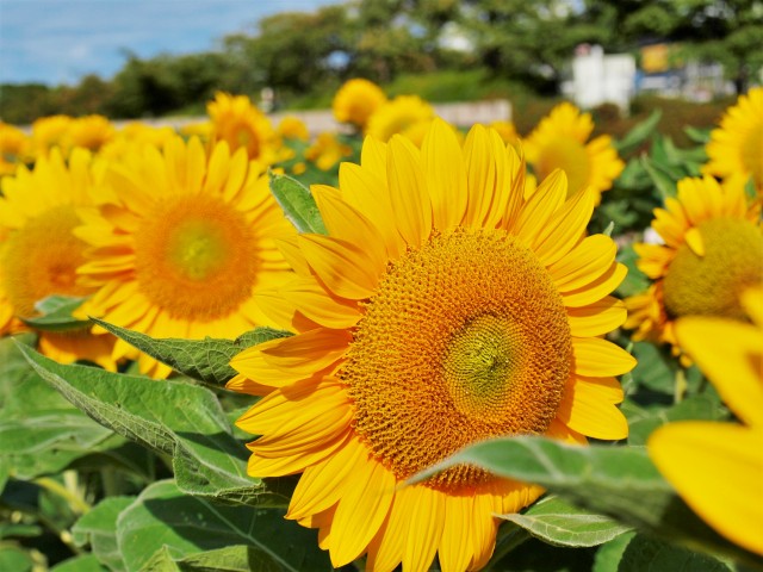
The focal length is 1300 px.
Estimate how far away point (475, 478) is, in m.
0.63
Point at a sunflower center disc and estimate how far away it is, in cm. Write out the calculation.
Position in the image: (457, 354)
Opposite edges: (388, 466), (523, 247)
Apparent size = √((523 - 388)² + (466 - 247)²) = 257 px
Real size ≈ 12.5 cm
Distance from the camera = focal length · real size / apparent size = 1300 · 12.5 / 257 = 63.2 cm
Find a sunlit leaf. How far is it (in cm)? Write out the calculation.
Position in the image: (566, 523)
Opposite edges: (502, 515), (627, 530)
Apparent size = √((627 - 502)² + (530 - 515)²) = 126 px
Real size ≈ 5.6 cm
Distance from the camera = focal length · real size / apparent size = 1300 · 5.6 / 126 = 57.8 cm
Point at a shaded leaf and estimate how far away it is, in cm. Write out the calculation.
Position in the image: (162, 424)
Opposite edges: (19, 346), (281, 498)
Apparent size = √((281 - 19)² + (498 - 346)²) = 303 px
Real size ≈ 15.7 cm
Distance from the camera = focal length · real size / apparent size = 1300 · 15.7 / 303 = 67.4 cm
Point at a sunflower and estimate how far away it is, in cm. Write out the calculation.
Position in the image: (183, 244)
Opposite edges: (116, 356), (240, 149)
Apparent size = √((240 - 116)² + (356 - 149)²) = 241 px
Real size ≈ 17.7 cm
Distance from the camera = focal length · real size / apparent size = 1300 · 17.7 / 241 = 95.5 cm
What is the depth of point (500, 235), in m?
0.65
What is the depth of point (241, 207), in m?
0.97
